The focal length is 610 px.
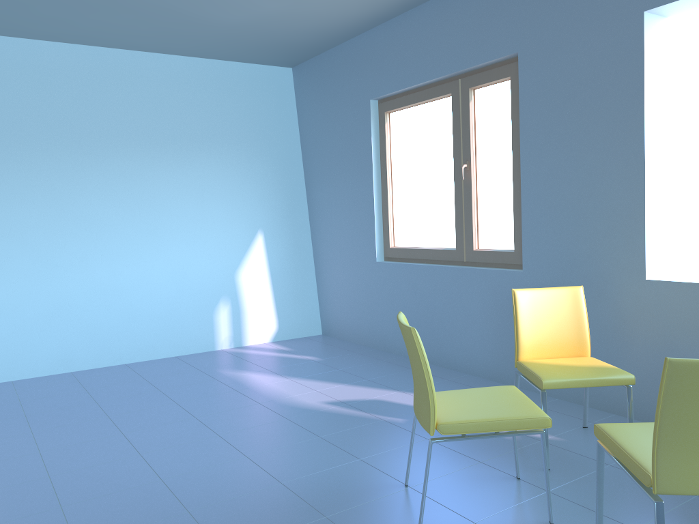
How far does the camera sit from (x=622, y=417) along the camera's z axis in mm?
3072

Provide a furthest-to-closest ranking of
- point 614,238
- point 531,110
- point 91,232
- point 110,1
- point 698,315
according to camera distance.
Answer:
point 91,232 > point 110,1 > point 531,110 > point 614,238 > point 698,315

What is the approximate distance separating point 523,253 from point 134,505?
242 cm

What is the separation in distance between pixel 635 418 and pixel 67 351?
12.6ft

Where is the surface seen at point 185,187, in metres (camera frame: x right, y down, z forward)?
(-1.37, -0.62, 5.05)

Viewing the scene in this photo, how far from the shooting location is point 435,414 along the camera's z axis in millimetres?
2035

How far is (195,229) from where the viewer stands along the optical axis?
5.06m

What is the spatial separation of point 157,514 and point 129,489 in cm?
29

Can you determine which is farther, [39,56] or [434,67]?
[39,56]

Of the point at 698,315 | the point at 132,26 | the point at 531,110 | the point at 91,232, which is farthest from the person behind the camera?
the point at 91,232

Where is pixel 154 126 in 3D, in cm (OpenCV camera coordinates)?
(-160, -111, 496)

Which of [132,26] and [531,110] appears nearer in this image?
[531,110]

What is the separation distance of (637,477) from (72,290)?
4085mm

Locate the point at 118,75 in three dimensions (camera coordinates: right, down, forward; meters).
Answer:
(-1.85, -1.49, 4.84)

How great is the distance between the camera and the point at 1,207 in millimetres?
4312

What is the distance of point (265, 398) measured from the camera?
3.68m

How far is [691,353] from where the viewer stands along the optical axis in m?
2.77

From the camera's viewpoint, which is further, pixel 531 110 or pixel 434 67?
pixel 434 67

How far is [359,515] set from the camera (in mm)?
2183

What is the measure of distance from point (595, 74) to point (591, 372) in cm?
153

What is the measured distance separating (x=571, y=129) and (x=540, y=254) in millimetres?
701

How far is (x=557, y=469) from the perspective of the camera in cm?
250

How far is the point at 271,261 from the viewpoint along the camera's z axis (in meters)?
5.41
